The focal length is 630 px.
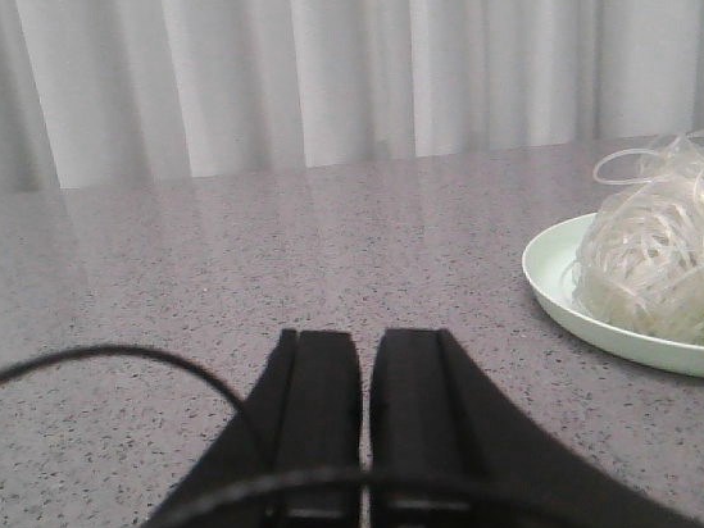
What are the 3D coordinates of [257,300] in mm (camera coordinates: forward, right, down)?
(396, -59, 23)

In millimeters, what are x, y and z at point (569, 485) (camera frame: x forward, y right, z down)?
(71, 24, 24)

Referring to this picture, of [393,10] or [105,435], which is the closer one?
[105,435]

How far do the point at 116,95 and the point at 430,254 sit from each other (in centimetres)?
44.9

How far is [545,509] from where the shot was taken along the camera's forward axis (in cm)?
6.5

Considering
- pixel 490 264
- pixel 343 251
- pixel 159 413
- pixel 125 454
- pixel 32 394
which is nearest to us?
pixel 125 454

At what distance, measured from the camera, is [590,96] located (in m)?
0.695

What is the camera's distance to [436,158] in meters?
0.683

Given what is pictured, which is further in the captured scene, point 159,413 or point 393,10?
point 393,10

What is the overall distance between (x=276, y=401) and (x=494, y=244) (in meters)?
0.363

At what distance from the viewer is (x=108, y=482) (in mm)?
255

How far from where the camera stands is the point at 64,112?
688 millimetres

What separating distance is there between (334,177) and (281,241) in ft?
0.605

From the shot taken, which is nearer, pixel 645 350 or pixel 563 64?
pixel 645 350

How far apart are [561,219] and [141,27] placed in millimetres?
481

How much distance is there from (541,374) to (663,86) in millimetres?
511

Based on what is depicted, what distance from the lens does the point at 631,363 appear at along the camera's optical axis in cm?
28.6

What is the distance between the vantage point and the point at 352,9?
2.159 ft

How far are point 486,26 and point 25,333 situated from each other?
53.4 cm

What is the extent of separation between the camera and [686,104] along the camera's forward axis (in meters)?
0.668

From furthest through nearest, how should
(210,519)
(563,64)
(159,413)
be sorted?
(563,64)
(159,413)
(210,519)

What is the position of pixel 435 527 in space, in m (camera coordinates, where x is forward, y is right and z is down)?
(0.077, 0.010, 0.031)

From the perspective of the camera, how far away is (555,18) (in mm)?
634
